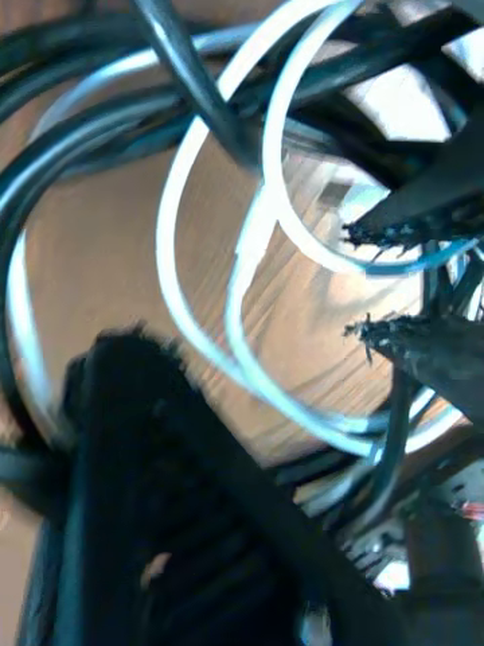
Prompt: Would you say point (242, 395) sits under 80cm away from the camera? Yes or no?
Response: Yes.

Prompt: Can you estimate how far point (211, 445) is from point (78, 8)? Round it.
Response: Close to 24cm.

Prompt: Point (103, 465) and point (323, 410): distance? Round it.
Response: About 33cm apart.

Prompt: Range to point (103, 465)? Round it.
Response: Maybe 8cm.

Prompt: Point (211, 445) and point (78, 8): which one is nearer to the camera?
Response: Point (211, 445), I think.

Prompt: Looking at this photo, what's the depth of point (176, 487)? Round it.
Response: It's about 8cm away.

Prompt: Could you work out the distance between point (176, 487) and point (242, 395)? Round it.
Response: Best guess: 32cm.

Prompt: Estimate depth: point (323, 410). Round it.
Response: 39cm, roughly.

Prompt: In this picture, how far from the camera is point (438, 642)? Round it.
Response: Looks like 32cm.

